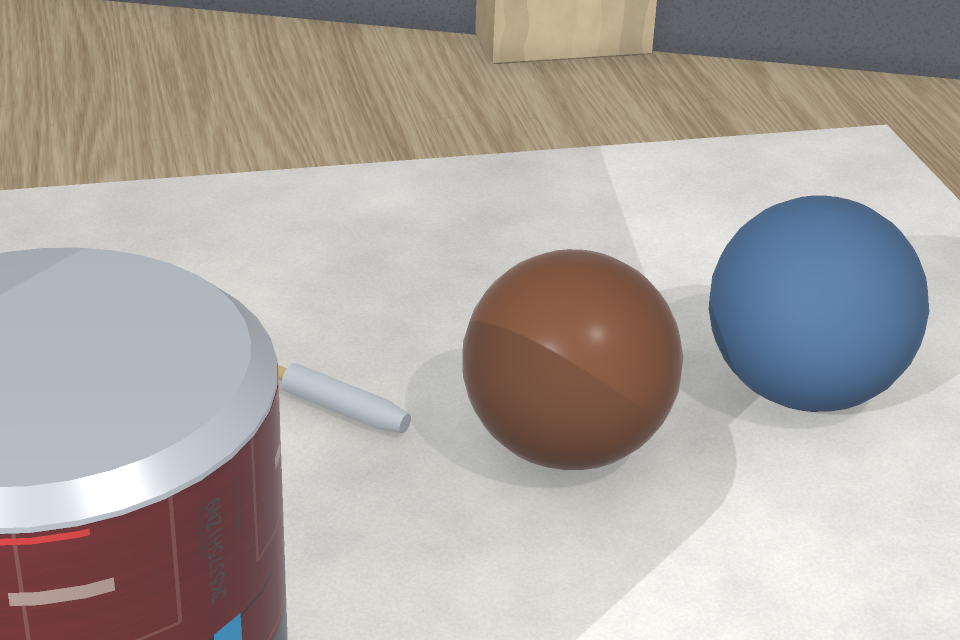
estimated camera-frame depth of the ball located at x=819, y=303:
16 in.
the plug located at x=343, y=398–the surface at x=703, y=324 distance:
4 in.
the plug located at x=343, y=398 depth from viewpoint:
17 in.
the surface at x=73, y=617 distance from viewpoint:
10 in.
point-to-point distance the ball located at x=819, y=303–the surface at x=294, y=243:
7 in.
